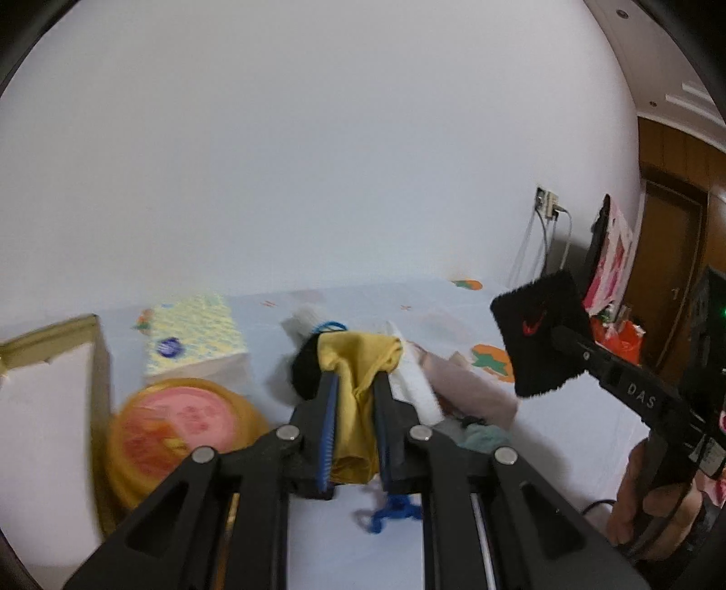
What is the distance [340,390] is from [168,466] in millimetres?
93

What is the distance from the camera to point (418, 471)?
6.9 cm

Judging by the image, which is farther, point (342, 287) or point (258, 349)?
point (342, 287)

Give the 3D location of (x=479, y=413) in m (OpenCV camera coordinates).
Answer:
(0.111, 0.096, 0.221)

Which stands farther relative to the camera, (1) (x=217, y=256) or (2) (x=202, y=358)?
(1) (x=217, y=256)

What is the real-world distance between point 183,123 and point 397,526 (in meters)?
0.459

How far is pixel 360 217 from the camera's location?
1.410 ft

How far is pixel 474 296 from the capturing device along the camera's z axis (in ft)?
1.693

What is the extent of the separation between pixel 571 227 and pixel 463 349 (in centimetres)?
91.0

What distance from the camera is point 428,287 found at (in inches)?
20.63

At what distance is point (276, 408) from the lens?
20.6 centimetres

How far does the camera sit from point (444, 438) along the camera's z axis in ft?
0.255

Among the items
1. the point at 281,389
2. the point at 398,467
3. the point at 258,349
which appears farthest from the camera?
the point at 258,349

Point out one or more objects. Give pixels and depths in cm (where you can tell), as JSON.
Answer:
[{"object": "bed sheet", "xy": [567, 408], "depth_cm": 23.2}, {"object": "yellow cloth", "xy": [357, 362], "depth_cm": 12.0}, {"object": "blue cord", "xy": [390, 512]}, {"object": "pink cloth", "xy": [472, 385], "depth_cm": 23.1}, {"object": "white towel", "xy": [417, 385], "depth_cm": 20.6}, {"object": "teal plush", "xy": [483, 437]}]

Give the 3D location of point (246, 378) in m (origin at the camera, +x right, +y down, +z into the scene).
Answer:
(-0.089, 0.057, 0.205)

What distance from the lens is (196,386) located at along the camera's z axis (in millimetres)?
144

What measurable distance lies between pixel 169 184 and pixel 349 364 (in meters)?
0.342

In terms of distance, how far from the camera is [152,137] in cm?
23.1
